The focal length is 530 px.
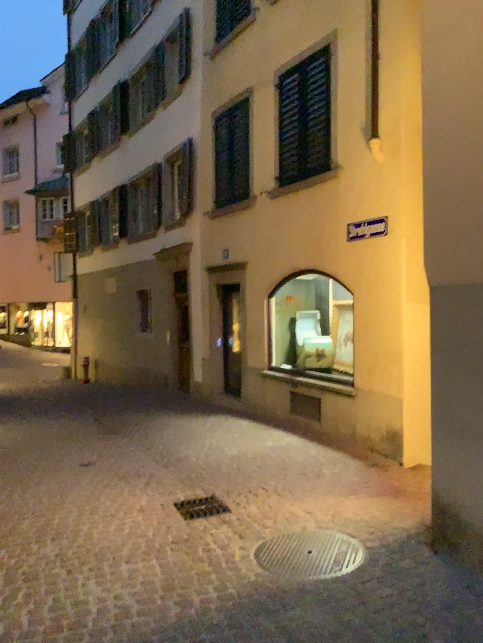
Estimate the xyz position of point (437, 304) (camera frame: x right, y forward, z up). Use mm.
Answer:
(1235, 3336, 66)

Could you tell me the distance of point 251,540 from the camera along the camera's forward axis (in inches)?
148

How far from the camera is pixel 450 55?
308cm

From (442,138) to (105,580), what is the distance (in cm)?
332

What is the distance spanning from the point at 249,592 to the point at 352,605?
57 cm

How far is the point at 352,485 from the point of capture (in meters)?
4.86

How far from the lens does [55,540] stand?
3.80 meters

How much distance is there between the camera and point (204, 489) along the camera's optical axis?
4949 mm

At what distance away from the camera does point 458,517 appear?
10.2 ft

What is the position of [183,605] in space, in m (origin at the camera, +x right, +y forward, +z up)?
(-0.31, 2.87, -1.57)

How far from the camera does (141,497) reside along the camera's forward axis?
15.7 feet

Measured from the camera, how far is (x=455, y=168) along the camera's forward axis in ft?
10.3

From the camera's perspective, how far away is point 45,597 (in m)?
2.96

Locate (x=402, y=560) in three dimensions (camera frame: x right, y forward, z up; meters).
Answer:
(1.00, 3.29, -1.52)
